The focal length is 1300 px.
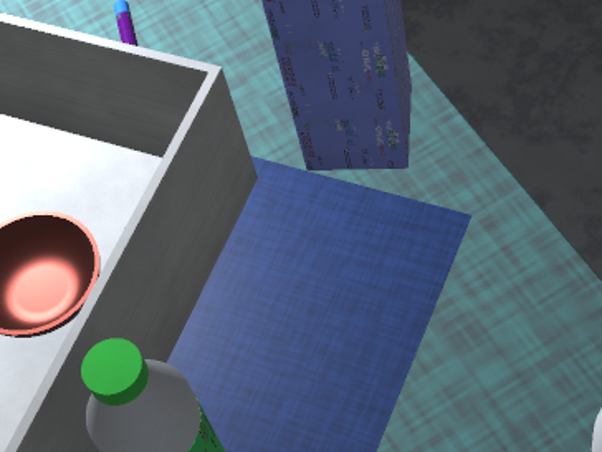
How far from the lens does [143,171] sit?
2.938ft

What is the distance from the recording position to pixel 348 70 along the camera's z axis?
78.2 cm

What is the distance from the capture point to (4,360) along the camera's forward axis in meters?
0.834

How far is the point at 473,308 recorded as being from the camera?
0.805 meters

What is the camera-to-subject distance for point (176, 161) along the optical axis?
756 millimetres
